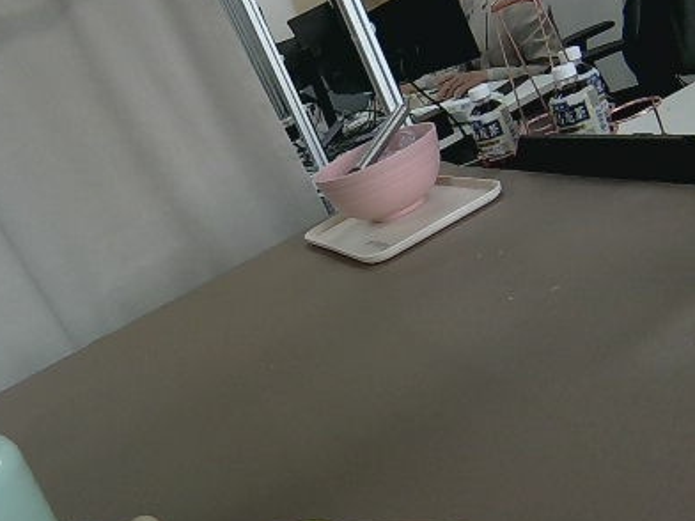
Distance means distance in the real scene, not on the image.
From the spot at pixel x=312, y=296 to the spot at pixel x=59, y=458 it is 36.3 cm.
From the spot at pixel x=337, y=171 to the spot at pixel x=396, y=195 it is 15.7 cm.
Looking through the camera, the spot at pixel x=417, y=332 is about 81.4 cm away.
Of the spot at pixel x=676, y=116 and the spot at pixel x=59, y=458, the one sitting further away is the spot at pixel x=676, y=116.
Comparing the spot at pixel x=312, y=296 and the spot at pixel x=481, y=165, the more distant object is the spot at pixel x=481, y=165.
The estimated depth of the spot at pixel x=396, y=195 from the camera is 119.3 cm.
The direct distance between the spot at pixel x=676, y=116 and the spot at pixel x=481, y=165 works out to 39.8 cm.
